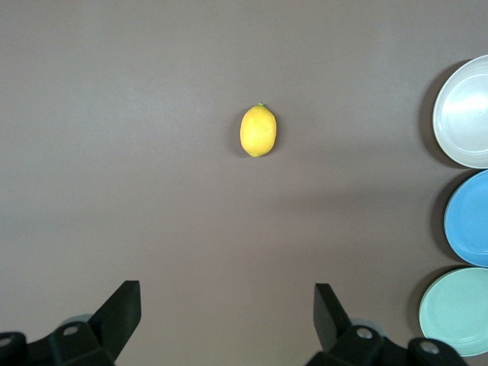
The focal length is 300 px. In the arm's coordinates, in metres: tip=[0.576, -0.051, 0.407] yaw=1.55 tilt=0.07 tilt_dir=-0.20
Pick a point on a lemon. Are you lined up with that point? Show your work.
Lemon: pixel (258, 126)
Going straight down, the gripper lands at: (243, 186)
Offset right in the image: about 0.027 m
Offset up in the image: about 0.111 m
Image right, in the arm's axes = (cos(yaw), sin(yaw)) = (cos(1.55), sin(1.55)) = (0.021, 1.000)
Image up, in the arm's axes = (-sin(yaw), cos(yaw)) = (-1.000, 0.021)
Move = offset right * image right + offset up * image up = 0.027 * (0.021, 1.000) + 0.111 * (-1.000, 0.021) = (-0.110, 0.029) m
New position = tip + move = (0.576, -0.051) + (-0.110, 0.029) = (0.466, -0.022) m
Distance to move = sqrt((-0.110)^2 + 0.029^2) = 0.114 m
Lined up (within 0.02 m)? 0.114 >= 0.02, so no
